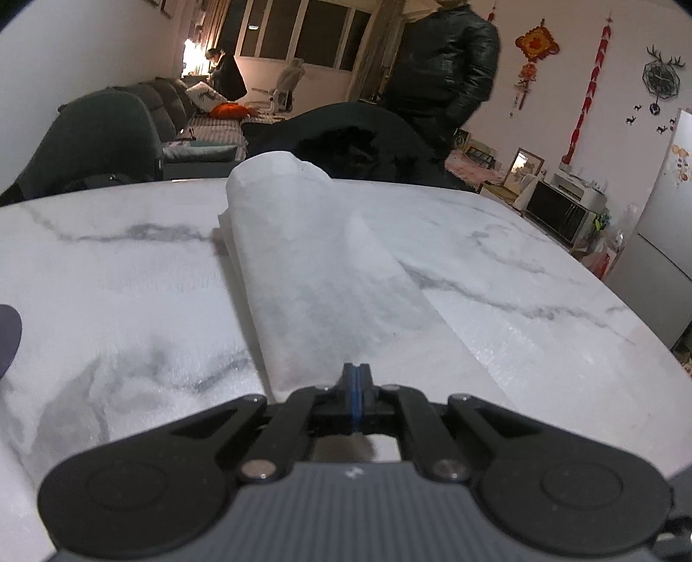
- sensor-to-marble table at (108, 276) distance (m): 0.178
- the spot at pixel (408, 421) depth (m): 0.080
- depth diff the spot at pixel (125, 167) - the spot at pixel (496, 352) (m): 0.516
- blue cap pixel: Not in this picture
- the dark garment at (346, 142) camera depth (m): 0.706
